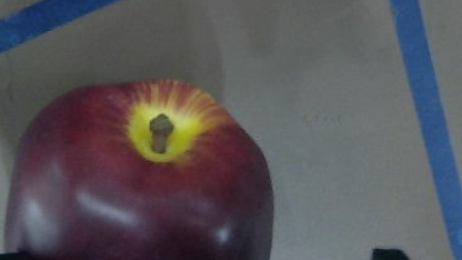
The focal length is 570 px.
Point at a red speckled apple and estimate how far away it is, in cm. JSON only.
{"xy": [139, 216], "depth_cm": 13.7}
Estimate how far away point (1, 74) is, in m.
0.177
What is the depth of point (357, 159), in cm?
20.9
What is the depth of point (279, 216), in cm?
21.3
